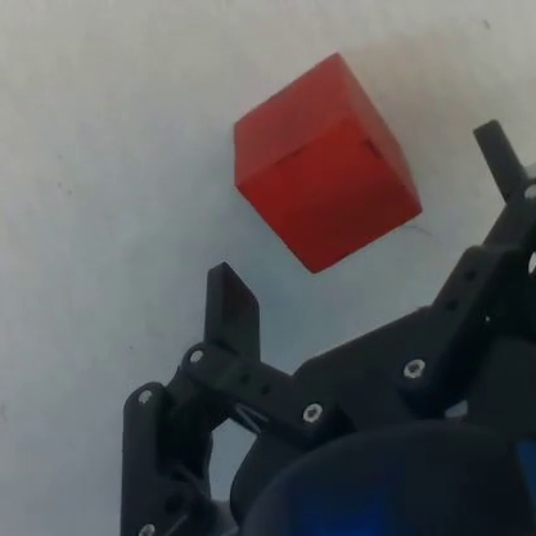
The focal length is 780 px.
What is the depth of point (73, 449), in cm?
43.2
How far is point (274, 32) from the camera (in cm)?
28.7
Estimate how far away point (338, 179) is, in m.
0.27
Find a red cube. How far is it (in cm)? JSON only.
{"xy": [321, 162], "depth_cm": 26.7}
